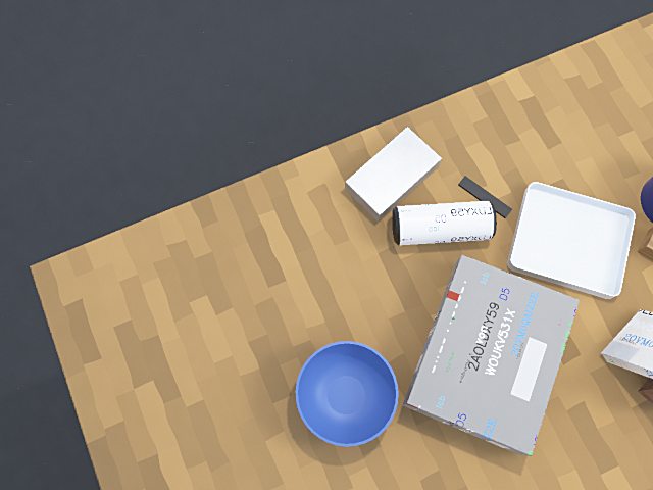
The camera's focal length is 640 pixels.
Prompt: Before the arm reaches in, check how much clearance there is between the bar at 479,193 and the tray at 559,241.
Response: 11 millimetres

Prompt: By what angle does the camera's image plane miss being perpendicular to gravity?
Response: 17 deg

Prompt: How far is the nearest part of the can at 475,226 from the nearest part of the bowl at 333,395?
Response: 148 millimetres

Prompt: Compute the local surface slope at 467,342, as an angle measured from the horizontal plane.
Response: 0 deg

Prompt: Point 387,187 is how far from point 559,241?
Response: 252 millimetres

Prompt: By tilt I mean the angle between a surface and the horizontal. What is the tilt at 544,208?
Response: 0 deg

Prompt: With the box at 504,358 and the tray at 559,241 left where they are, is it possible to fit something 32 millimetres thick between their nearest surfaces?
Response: Nope

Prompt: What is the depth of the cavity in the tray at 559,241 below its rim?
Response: 18 millimetres

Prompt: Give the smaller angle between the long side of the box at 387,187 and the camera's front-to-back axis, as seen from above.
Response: 48 deg

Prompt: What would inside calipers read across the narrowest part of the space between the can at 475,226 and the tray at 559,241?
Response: 30 millimetres

